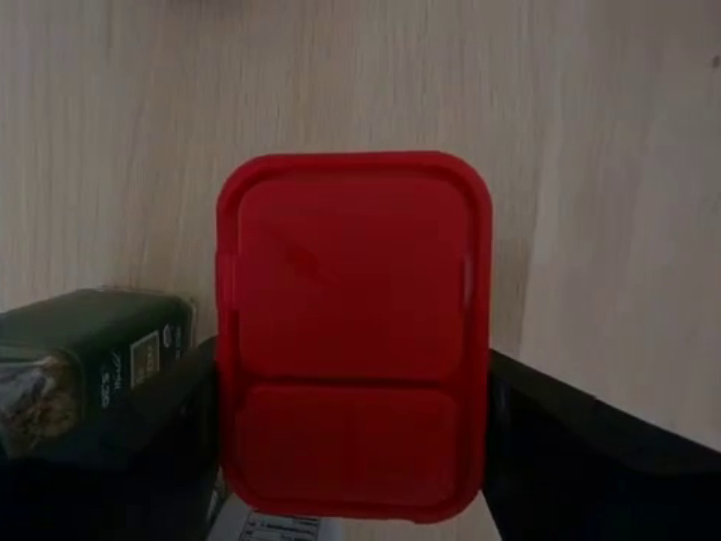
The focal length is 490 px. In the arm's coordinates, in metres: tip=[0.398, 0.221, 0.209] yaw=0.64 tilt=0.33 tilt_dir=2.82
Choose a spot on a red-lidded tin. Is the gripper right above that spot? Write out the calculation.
Red-lidded tin: at (350, 334)
Spot straight below the gripper: (342, 360)
Gap right in the picture: about 0.004 m
Gap up in the picture: about 0.011 m
Picture right, in the arm's axes = (cos(yaw), sin(yaw)) = (cos(0.64), sin(0.64)) = (0.802, 0.597)
Picture up, in the arm's axes = (-sin(yaw), cos(yaw)) = (-0.597, 0.802)
Move = gap right * picture right + gap up * picture up = 0.004 * (0.802, 0.597) + 0.011 * (-0.597, 0.802) = (-0.003, 0.011) m
Goal = tip + move = (0.398, 0.221) + (-0.003, 0.011) = (0.395, 0.232) m
Length of the move = sqrt((-0.003)^2 + 0.011^2) = 0.011 m
Lined up (within 0.02 m)? 0.011 < 0.02, so yes
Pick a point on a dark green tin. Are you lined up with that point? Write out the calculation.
Dark green tin: at (99, 361)
Spot straight below the gripper: (342, 360)
Gap right in the picture: about -0.052 m
Gap up in the picture: about 0.001 m
Picture right, in the arm's axes = (cos(yaw), sin(yaw)) = (cos(0.64), sin(0.64)) = (0.802, 0.597)
Picture up, in the arm's axes = (-sin(yaw), cos(yaw)) = (-0.597, 0.802)
Move = gap right * picture right + gap up * picture up = -0.052 * (0.802, 0.597) + 0.001 * (-0.597, 0.802) = (-0.042, -0.030) m
Goal = tip + move = (0.398, 0.221) + (-0.042, -0.030) = (0.356, 0.191) m
Length of the move = sqrt((-0.042)^2 + (-0.030)^2) = 0.052 m
Lined up (within 0.02 m)? 0.052 >= 0.02, so no
